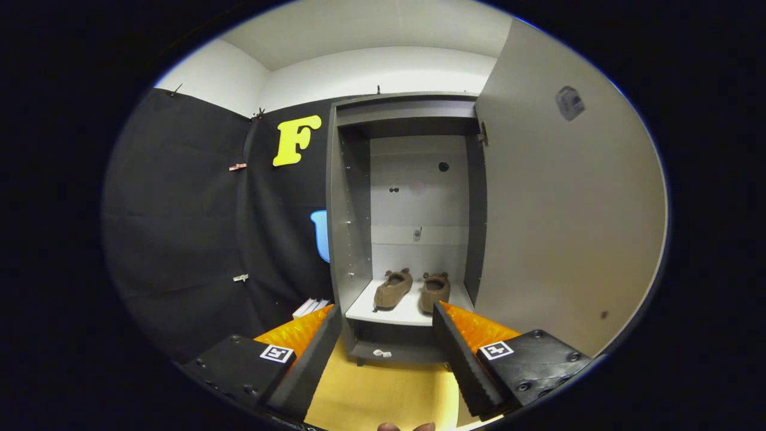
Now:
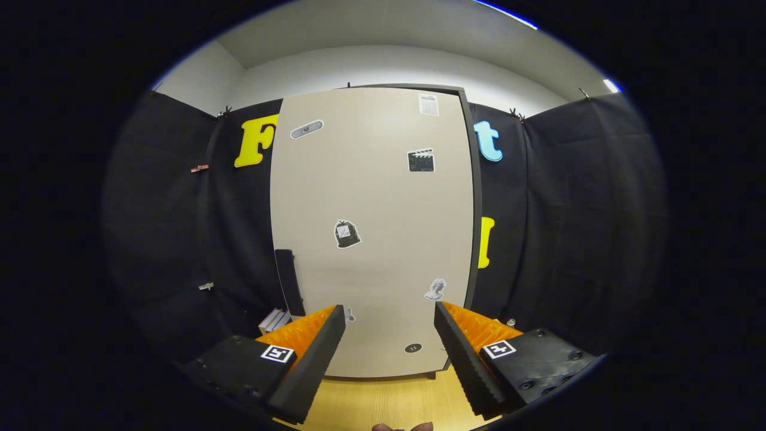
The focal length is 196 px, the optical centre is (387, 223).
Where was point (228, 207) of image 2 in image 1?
[267, 203]
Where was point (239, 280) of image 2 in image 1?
[274, 272]
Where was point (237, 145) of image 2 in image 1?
[274, 145]
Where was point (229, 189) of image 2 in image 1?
[267, 186]
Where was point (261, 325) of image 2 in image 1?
[295, 314]
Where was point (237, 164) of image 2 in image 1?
[275, 163]
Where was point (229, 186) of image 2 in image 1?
[267, 183]
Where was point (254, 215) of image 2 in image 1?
[293, 211]
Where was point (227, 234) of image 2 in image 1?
[265, 228]
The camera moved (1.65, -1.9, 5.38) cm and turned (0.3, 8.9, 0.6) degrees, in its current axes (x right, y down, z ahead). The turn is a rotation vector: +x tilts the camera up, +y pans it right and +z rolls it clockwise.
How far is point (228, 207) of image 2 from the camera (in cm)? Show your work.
In image 1: (267, 203)
Lens distortion: too large to triangulate
Estimated depth ≈ 72.1 cm
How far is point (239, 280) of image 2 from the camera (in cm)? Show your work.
In image 1: (274, 272)
Lens distortion: too large to triangulate
Estimated depth ≈ 74.7 cm
